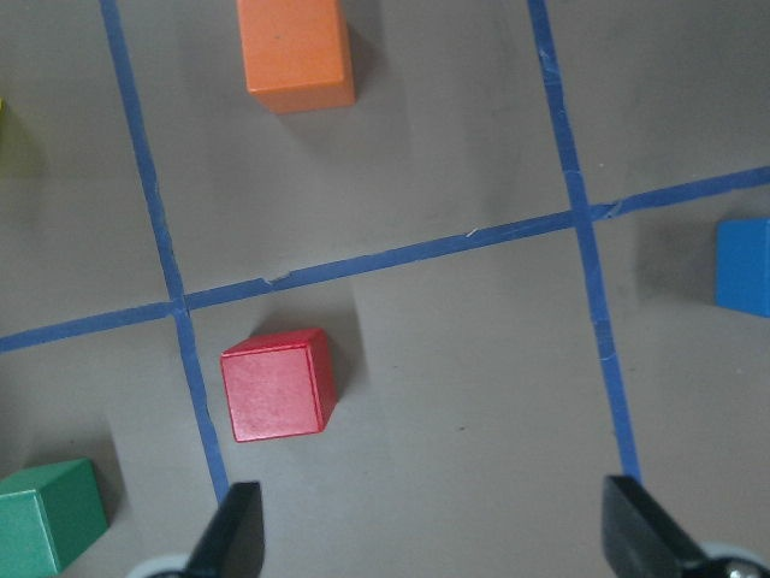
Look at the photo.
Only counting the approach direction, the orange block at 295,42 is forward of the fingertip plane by 13.3 centimetres.
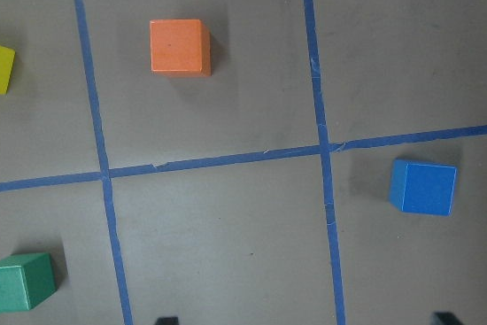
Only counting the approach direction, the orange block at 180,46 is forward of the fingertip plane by 24.9 centimetres.
